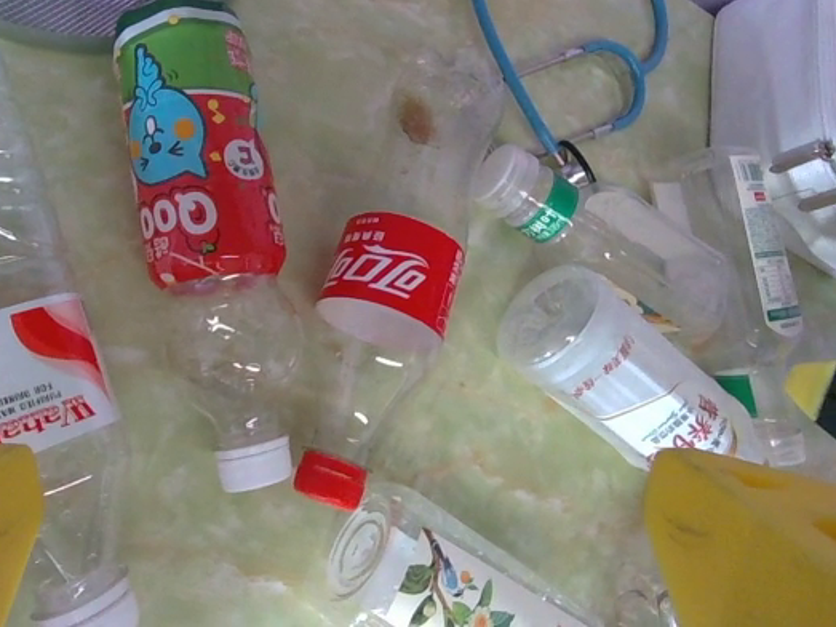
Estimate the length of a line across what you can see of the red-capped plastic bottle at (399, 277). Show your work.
Actual span: about 5.7 cm
Edge pixels: (336, 256), (453, 295)
Span in pixels = sqrt((453 - 336)^2 + (295 - 256)^2) = 123 px
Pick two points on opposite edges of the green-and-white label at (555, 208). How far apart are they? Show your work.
Actual span: about 3.7 cm
Edge pixels: (534, 239), (572, 185)
Span in pixels = sqrt((572 - 534)^2 + (239 - 185)^2) = 66 px
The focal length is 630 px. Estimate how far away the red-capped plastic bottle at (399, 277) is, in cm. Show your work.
Depth = focal length * actual span / span in pixels = 630 * 5.7 / 123 = 29.2 cm
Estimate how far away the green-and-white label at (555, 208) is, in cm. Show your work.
Depth = focal length * actual span / span in pixels = 630 * 3.7 / 66 = 35.3 cm
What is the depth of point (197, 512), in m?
0.275
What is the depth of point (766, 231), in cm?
40.0
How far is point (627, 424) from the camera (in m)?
0.320
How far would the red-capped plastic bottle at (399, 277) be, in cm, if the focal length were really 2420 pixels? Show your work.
Depth = focal length * actual span / span in pixels = 2420 * 5.7 / 123 = 112.1 cm
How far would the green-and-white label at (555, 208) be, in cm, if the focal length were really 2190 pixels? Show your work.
Depth = focal length * actual span / span in pixels = 2190 * 3.7 / 66 = 122.8 cm
